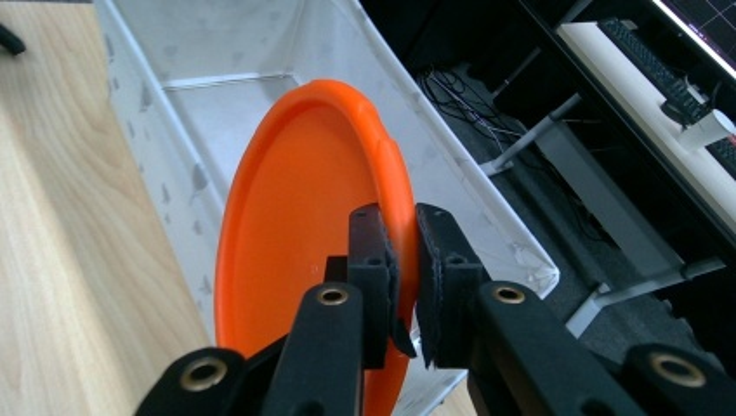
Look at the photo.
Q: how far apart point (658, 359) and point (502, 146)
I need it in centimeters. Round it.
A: About 199cm, straight-line.
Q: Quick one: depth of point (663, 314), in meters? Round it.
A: That's 1.79m.
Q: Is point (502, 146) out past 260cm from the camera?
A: no
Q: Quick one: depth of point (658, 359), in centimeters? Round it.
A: 6cm from the camera.
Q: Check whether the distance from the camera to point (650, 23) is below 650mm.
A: no
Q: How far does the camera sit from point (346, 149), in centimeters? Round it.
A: I'd estimate 17cm.
